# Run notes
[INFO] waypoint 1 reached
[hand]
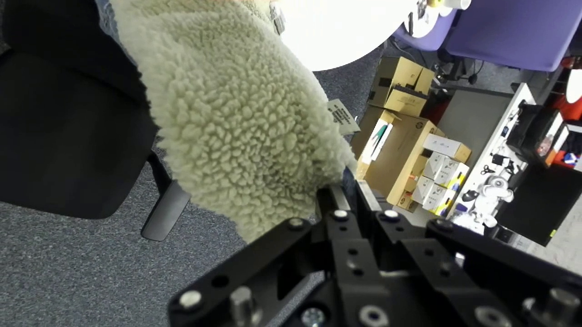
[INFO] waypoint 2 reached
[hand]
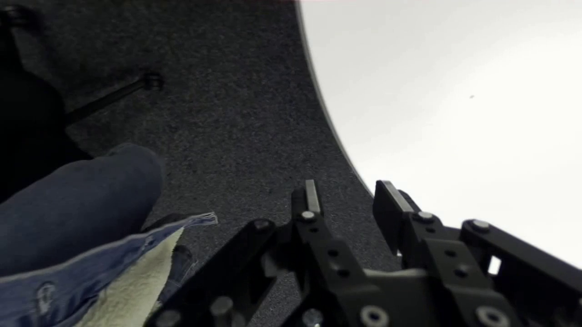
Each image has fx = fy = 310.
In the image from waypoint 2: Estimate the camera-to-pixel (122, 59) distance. That's 1.005 m.
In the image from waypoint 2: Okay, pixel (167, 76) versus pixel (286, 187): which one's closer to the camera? It looks like pixel (167, 76) is nearer.
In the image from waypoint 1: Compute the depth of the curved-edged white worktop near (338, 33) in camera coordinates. That's 0.990 m.
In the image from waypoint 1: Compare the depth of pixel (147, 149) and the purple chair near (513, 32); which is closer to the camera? That's pixel (147, 149).
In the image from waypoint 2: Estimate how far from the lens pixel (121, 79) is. I'd estimate 1.021 m.
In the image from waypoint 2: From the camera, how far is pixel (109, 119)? I'd say 1.047 m.
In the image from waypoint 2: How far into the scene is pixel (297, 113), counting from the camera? Roughly 1.184 m.
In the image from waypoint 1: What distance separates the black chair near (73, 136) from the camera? I'd estimate 0.924 m.
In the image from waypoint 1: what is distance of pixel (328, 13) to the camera It's 0.947 m away.
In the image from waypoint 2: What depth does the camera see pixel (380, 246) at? That's 1.448 m.
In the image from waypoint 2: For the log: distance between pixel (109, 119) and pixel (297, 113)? Approximately 0.655 m.
